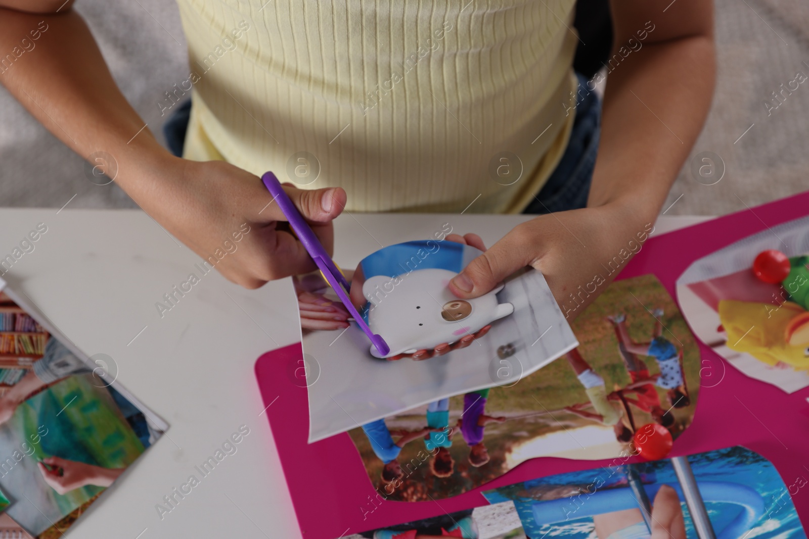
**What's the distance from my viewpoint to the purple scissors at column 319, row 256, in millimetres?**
387 mm

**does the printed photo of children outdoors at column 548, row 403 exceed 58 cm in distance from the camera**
No

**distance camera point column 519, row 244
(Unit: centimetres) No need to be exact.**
40 cm

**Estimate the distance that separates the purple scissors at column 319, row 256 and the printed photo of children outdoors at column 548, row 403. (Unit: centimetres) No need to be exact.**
14 cm

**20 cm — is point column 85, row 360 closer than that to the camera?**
No

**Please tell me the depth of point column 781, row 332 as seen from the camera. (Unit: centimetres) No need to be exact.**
46 cm

